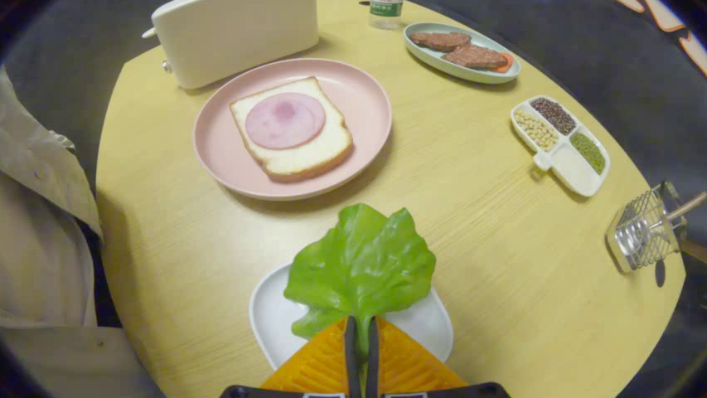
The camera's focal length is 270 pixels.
Between the spot at pixel (555, 152) and the spot at pixel (481, 342), what's closest to the camera? Answer in a sentence.
Answer:
For the spot at pixel (555, 152) versus the spot at pixel (481, 342), closer to the camera is the spot at pixel (481, 342).
Could you estimate how far the spot at pixel (344, 60) is from the camera? Answer in a sentence.
Answer:
Looking through the camera, the spot at pixel (344, 60) is about 35.1 centimetres away.
What distance is the spot at pixel (360, 129) from the camera at? Answer in a sentence.
Answer:
Along the camera's viewing axis, the spot at pixel (360, 129) is 26.6 centimetres out.
Give me the range from the camera to the spot at pixel (376, 266). Answer in a sentence.
Answer:
The depth of the spot at pixel (376, 266) is 14.9 centimetres.
Which is farther away in this picture, the spot at pixel (486, 310) or the spot at pixel (524, 65)? Answer in a sentence.
Answer:
Of the pair the spot at pixel (486, 310) and the spot at pixel (524, 65), the one farther out is the spot at pixel (524, 65).
If you measured straight from the spot at pixel (481, 342) to the spot at pixel (555, 152) with a ruler, what would you get? Answer in a sentence.
Answer:
From the spot at pixel (481, 342) to the spot at pixel (555, 152) it is 26.5 centimetres.
